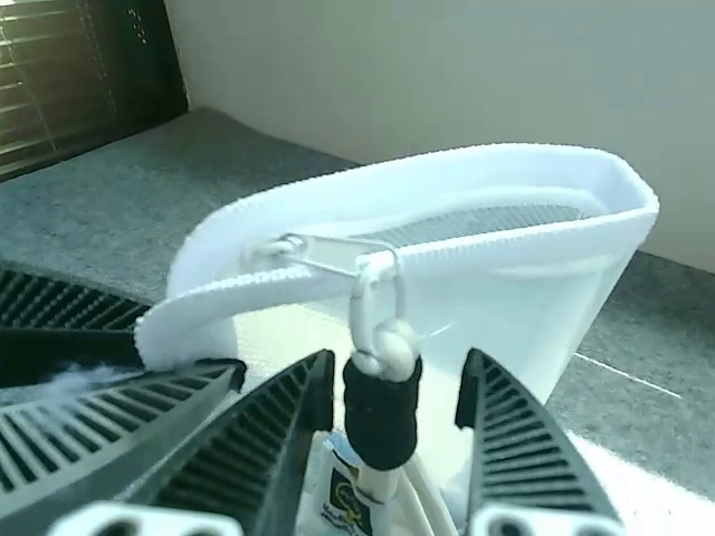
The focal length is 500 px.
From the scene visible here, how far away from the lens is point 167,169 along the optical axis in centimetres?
54.7

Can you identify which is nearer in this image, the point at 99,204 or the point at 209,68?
the point at 99,204

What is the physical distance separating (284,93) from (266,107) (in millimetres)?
39

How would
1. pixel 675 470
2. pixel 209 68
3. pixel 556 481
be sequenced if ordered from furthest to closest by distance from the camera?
1. pixel 209 68
2. pixel 675 470
3. pixel 556 481

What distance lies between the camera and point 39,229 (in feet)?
1.519

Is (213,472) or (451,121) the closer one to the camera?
(213,472)

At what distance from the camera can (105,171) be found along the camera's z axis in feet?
1.786

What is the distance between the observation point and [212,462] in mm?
90

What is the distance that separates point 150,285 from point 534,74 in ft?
1.157

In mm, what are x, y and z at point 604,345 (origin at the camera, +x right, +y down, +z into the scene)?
(164, 54, 356)

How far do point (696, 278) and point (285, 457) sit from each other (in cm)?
42.2

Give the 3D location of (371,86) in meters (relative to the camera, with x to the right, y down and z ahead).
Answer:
(-0.001, -0.180, 0.500)

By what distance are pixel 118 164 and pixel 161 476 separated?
0.549 m

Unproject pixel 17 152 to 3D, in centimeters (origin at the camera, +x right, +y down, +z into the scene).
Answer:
(-38.9, -12.7, 55.3)

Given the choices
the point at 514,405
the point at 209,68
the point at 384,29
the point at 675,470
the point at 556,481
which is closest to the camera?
the point at 556,481

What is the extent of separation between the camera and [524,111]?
1.394 ft

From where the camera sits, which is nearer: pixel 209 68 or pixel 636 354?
pixel 636 354

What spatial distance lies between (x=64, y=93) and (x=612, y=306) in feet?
1.992

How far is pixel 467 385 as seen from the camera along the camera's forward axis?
115 millimetres

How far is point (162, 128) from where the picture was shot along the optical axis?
0.625 meters

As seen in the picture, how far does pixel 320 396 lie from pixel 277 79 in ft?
1.699

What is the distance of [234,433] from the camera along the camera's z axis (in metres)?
0.097

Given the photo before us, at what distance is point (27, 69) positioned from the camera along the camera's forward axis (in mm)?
534
